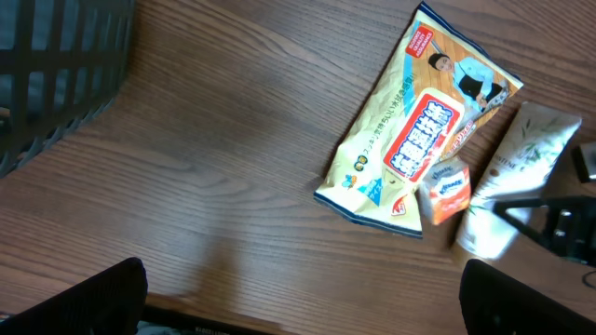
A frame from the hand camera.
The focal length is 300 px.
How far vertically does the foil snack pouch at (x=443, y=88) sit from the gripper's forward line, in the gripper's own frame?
0.3 inches up
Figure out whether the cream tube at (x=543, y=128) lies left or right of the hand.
right
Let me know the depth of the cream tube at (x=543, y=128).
13.5 inches
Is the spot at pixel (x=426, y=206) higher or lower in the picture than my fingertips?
higher
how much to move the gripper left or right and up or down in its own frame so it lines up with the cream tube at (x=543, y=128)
11.0 inches right; 1.5 inches down
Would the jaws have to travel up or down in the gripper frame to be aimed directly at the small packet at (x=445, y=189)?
down
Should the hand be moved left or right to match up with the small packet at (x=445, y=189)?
right
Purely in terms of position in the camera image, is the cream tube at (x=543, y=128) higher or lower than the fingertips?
higher
